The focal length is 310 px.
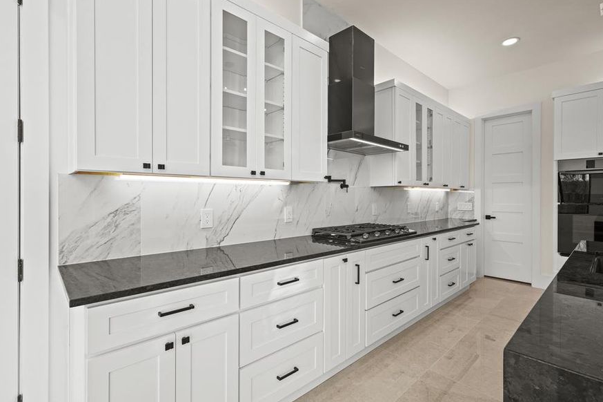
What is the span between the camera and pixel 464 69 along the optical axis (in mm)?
4430

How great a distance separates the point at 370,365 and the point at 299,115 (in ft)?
6.48

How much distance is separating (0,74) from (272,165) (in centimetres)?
146

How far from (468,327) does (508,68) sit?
12.1 feet

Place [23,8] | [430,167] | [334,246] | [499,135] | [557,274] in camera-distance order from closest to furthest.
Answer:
1. [557,274]
2. [23,8]
3. [334,246]
4. [430,167]
5. [499,135]

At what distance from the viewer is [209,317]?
4.71ft

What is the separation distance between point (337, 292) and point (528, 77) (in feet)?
14.8

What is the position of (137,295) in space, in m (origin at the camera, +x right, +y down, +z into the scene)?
(-0.66, 0.38, 1.23)

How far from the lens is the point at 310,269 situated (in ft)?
6.26

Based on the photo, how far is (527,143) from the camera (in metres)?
4.45

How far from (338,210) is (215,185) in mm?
1373

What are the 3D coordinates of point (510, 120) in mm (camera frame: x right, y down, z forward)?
(3175, -1218, 4641)

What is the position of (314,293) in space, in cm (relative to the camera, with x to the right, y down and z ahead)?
(8, 59, 194)

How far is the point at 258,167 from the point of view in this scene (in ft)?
6.69

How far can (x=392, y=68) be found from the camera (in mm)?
3897

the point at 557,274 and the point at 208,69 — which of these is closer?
the point at 557,274

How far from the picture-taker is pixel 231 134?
1915mm

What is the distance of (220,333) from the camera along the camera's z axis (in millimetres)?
1469

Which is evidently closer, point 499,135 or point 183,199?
point 183,199

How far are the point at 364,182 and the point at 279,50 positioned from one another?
1.72m

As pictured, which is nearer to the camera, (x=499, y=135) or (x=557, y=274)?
(x=557, y=274)

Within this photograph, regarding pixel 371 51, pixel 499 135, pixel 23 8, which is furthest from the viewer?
pixel 499 135

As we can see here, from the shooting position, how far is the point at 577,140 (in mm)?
3768
